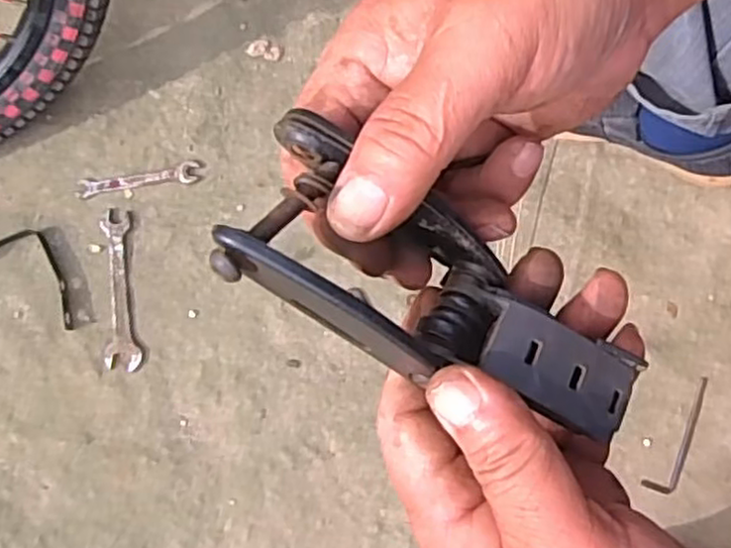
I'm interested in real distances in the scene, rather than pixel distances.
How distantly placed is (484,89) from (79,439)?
0.595 m

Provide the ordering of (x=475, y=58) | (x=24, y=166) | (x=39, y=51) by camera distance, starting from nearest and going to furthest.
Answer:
(x=475, y=58)
(x=39, y=51)
(x=24, y=166)

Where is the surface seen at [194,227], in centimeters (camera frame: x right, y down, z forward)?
(-16.2, -4.5, 69.2)

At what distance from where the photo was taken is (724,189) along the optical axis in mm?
685

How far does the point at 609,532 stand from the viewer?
180mm

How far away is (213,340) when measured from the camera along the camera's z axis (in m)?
0.676

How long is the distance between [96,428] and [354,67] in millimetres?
551

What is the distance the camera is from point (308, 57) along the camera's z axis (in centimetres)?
71.9

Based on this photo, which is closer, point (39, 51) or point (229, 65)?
point (39, 51)

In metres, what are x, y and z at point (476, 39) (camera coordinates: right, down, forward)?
(0.027, -0.058, 0.174)

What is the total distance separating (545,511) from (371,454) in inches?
19.36

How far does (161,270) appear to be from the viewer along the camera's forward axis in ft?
2.252

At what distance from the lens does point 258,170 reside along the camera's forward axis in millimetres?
699

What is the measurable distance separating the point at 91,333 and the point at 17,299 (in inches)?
3.00

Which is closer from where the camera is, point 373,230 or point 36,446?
point 373,230

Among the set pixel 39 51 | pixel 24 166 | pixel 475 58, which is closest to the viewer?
pixel 475 58

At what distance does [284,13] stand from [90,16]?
198 mm

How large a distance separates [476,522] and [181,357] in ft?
1.687

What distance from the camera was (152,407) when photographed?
26.28 inches

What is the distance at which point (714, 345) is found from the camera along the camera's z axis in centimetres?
66.6

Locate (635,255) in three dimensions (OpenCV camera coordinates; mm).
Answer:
(262, -18, 685)

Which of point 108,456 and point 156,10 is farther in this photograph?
point 156,10

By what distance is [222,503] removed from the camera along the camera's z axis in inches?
25.56
